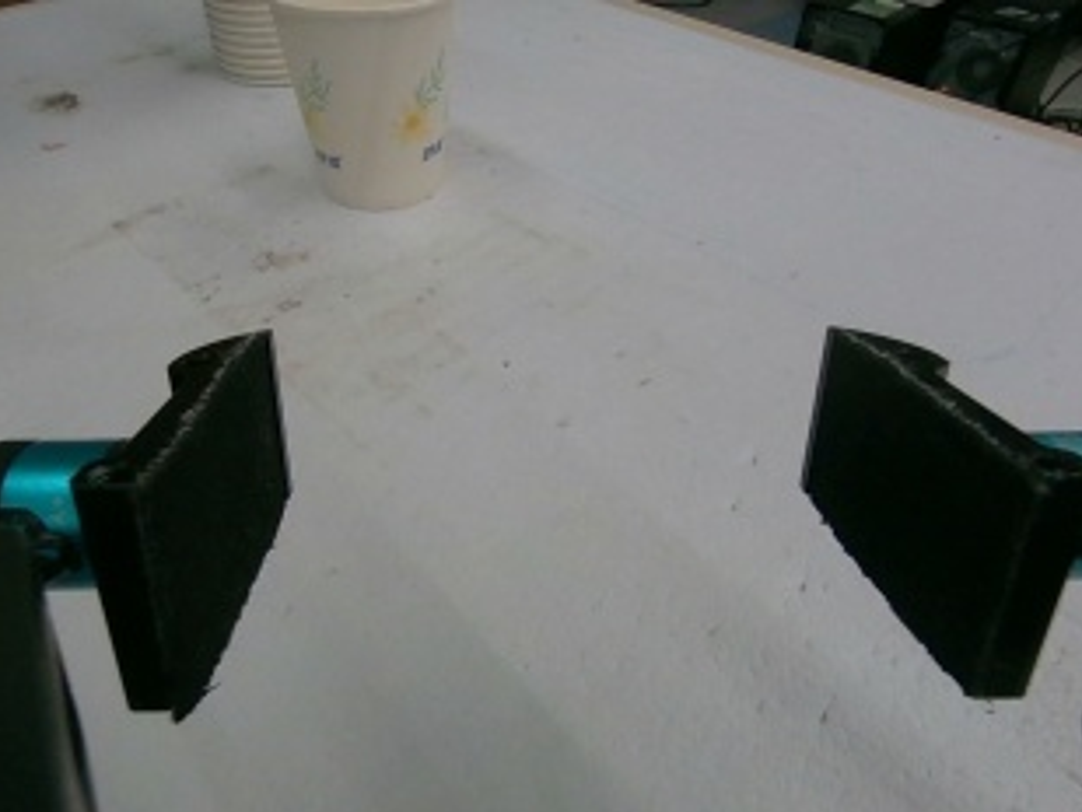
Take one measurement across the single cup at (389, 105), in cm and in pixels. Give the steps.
Physical span ≈ 5.7 cm
Edge pixels: (299, 105), (446, 105)
Span in the image = 446 − 299 = 147 px
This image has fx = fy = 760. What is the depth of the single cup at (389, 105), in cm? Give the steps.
Depth = focal length × physical span / span in the image = 760 × 5.7 / 147 = 29.5 cm
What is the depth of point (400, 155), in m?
0.302
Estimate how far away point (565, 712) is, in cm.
16.7
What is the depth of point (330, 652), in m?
0.177
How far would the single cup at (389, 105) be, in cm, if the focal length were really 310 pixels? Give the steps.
Depth = focal length × physical span / span in the image = 310 × 5.7 / 147 = 12.0 cm
